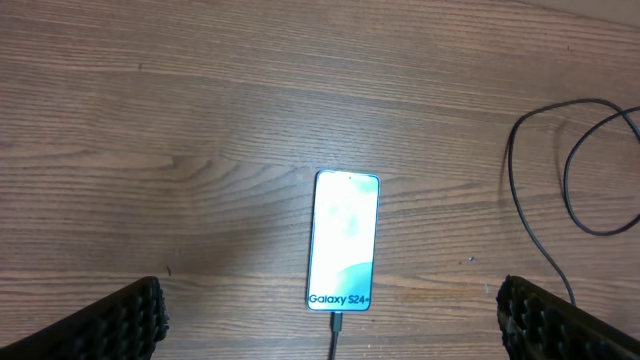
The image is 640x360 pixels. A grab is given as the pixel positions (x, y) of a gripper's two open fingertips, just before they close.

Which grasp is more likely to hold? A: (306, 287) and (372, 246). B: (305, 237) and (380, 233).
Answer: B

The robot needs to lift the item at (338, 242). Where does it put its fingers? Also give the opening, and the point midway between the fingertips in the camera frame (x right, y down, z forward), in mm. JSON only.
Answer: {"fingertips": [[304, 238], [377, 248]], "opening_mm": 88, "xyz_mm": [24, 73, 378]}

